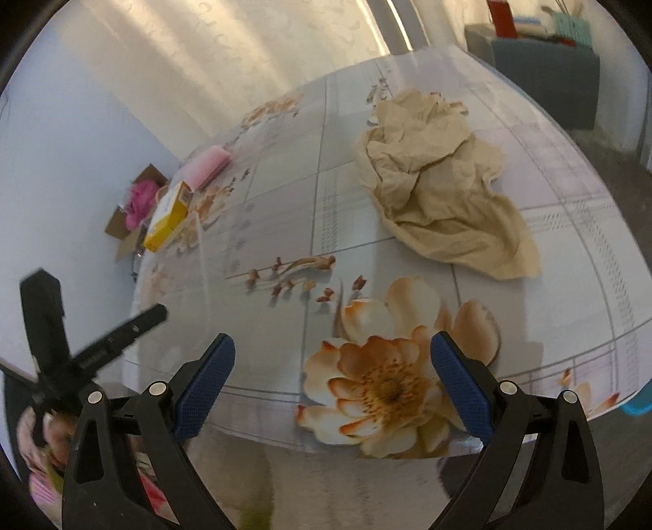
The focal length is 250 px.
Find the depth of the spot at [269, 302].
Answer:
189 mm
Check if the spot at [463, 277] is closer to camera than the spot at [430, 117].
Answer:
yes
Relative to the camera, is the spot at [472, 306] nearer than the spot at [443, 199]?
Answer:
yes
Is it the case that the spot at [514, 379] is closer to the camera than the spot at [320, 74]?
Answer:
yes
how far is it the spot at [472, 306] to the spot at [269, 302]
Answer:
142 mm
